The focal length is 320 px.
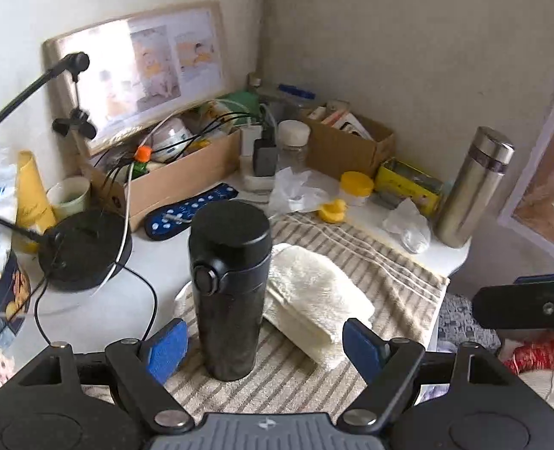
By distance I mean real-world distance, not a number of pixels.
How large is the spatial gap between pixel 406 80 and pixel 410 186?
23.6 cm

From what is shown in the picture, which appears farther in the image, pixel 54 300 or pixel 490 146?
pixel 490 146

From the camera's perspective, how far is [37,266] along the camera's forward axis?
40.9 cm

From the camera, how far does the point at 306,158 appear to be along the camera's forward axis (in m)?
0.677

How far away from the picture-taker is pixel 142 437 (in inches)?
1.93

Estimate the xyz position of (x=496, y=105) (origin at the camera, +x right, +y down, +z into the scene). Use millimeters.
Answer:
(444, -250, 507)

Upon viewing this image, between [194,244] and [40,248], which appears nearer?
[194,244]

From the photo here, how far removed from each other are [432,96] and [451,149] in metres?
0.121

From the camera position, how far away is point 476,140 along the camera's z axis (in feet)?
1.524

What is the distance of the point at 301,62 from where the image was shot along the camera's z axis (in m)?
0.730

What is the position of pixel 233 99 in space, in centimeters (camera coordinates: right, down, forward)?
(-9.6, -28.8, 69.1)

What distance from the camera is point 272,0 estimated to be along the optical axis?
2.208 feet

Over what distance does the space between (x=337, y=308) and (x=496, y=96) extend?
1.758 ft

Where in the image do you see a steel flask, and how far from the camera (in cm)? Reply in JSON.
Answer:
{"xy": [470, 189], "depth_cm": 50.1}

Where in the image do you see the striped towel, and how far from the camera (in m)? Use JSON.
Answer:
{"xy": [397, 270], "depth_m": 0.497}

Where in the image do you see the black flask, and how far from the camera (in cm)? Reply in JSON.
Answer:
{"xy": [230, 291], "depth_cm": 22.4}

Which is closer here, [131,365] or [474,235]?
[131,365]

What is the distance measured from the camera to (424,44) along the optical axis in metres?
0.541

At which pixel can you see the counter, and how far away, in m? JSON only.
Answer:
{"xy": [166, 262], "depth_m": 0.459}

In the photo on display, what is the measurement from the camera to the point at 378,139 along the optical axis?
69.1cm

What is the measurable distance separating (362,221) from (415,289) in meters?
0.170
